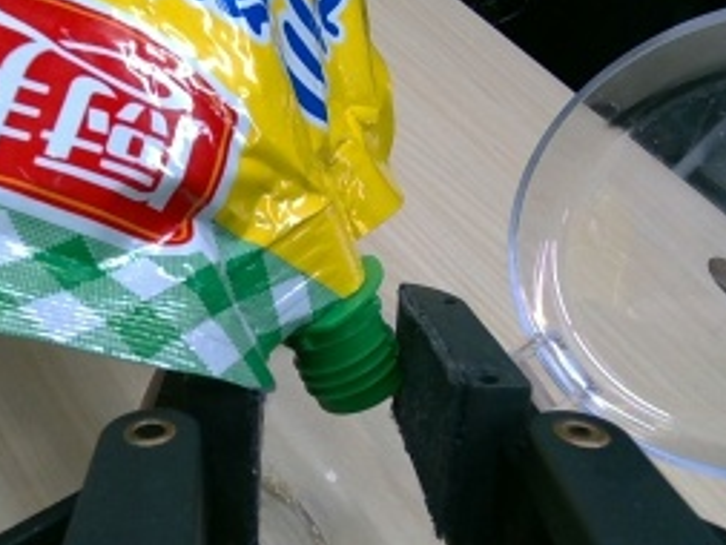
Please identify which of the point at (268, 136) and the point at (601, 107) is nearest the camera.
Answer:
point at (268, 136)
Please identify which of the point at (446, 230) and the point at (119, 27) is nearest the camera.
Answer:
point at (119, 27)
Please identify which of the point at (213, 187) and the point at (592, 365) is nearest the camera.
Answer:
point at (213, 187)
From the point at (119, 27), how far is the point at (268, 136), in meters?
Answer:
0.024
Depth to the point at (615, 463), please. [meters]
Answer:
0.070
